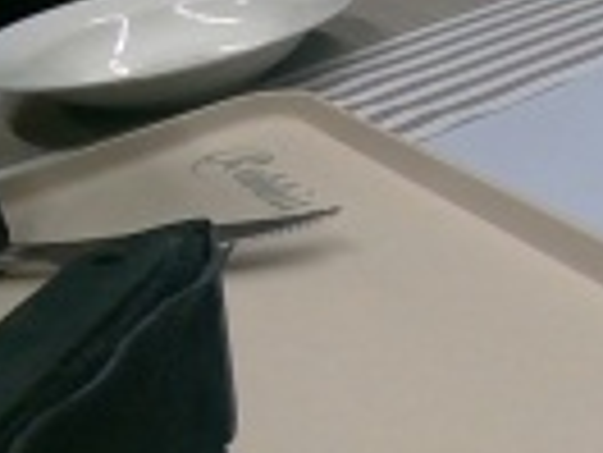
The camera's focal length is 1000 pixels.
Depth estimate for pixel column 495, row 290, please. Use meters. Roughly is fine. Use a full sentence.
Looking through the camera, pixel column 495, row 290 is about 0.32 m away.
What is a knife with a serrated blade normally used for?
It is normally used for cutting food.
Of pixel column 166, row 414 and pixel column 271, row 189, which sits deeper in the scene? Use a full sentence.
Checking pixel column 166, row 414 against pixel column 271, row 189, the farther from the camera turns out to be pixel column 271, row 189.
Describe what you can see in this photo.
The photo shows a beige tray with cursive writing on it, a serrated knife, a white bowl and a striped surface. A dark gripper finger reaches in from the lower left.
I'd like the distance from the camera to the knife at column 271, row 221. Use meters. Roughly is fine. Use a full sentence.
The depth of the knife at column 271, row 221 is 0.38 m.
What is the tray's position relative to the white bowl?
The tray is next to the white bowl.
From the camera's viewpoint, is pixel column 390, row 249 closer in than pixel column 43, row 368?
No
